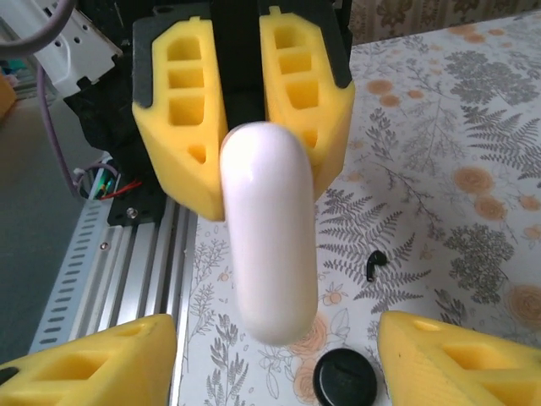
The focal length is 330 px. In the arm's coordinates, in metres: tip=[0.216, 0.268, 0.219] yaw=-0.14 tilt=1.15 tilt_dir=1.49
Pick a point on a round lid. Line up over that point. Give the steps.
Round lid: at (344, 375)
Spot straight below the gripper: (277, 328)
Gap right in the picture ≈ 0.027 m
Gap up in the picture ≈ 0.030 m, ignoring height (the point only appears below the landing spot because of the viewpoint)
Picture right, in the arm's axes = (cos(yaw), sin(yaw)) = (cos(-0.14), sin(-0.14)) = (0.990, -0.140)
Picture up, in the arm's axes = (-sin(yaw), cos(yaw)) = (0.140, 0.990)
Move = gap right * picture right + gap up * picture up = 0.027 * (0.990, -0.140) + 0.030 * (0.140, 0.990) = (0.031, 0.026) m
Goal = tip + move = (0.216, 0.268) + (0.031, 0.026) = (0.247, 0.294) m
Length of the move = sqrt(0.031^2 + 0.026^2) = 0.040 m
Lined up already (within 0.02 m)? 0.040 >= 0.02, so no
